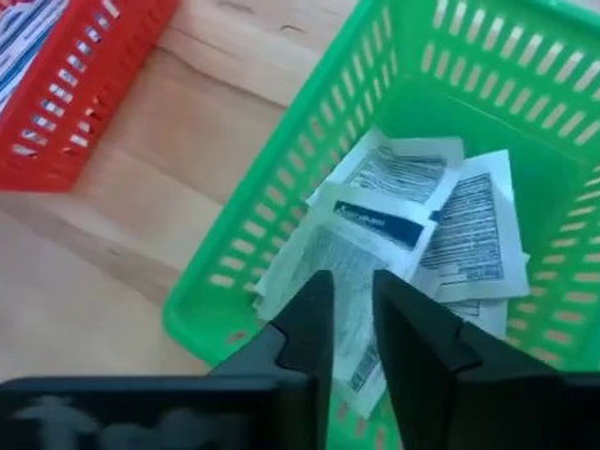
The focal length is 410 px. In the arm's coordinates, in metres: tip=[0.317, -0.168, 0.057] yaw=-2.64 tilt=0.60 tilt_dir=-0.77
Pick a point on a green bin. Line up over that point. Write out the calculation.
Green bin: pixel (523, 75)
Going straight down, the gripper lands at: (370, 296)
Gap right in the picture ≈ 0.058 m
Gap up in the picture ≈ 0.082 m
Picture right, in the arm's axes = (cos(yaw), sin(yaw)) = (cos(-2.64), sin(-2.64)) = (-0.877, -0.481)
Picture up, in the arm's axes = (-sin(yaw), cos(yaw)) = (0.481, -0.877)
Move = gap right × picture right + gap up × picture up = 0.058 × (-0.877, -0.481) + 0.082 × (0.481, -0.877) = (-0.011, -0.100) m
Goal = tip + move = (0.317, -0.168) + (-0.011, -0.100) = (0.306, -0.268) m
Length of the move = √((-0.011)² + (-0.100)²) = 0.101 m
Lined up before moving (within 0.02 m)? 0.101 ≥ 0.02, so no
